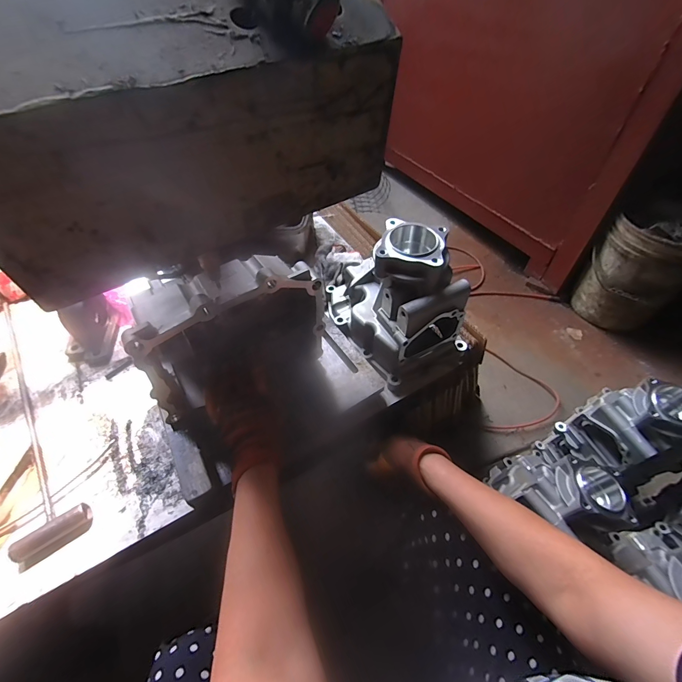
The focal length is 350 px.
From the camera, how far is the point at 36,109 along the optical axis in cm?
15.6

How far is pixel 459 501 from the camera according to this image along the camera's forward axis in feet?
1.430

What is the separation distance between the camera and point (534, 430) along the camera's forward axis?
3.455 feet

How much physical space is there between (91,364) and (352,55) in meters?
0.636

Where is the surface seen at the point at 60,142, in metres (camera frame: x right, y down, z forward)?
(-0.138, -0.097, 0.169)

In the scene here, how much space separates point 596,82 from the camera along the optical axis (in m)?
1.035

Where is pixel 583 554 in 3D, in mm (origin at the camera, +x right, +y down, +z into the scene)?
(240, 212, 346)

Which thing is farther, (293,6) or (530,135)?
(530,135)

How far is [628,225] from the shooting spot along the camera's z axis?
109.3cm

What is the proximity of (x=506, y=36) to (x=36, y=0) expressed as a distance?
1.559m

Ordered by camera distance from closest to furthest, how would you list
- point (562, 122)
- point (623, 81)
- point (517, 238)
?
point (623, 81) < point (562, 122) < point (517, 238)

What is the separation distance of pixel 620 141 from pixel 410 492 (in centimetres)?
116.8

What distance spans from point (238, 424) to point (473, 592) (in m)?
0.356

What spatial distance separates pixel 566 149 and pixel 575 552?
131.3 centimetres

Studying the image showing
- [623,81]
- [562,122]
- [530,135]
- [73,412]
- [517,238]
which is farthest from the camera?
[517,238]

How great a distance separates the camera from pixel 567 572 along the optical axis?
1.121ft

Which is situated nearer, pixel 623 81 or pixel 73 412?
pixel 73 412

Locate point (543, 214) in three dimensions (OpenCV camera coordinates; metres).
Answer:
(0.768, -0.481, 1.327)

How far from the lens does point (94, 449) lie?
20.20 inches

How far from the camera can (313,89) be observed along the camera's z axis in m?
0.221

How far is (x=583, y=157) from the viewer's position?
113.3 cm

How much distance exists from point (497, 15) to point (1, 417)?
1786 millimetres

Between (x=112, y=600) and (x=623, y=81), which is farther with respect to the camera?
(x=623, y=81)
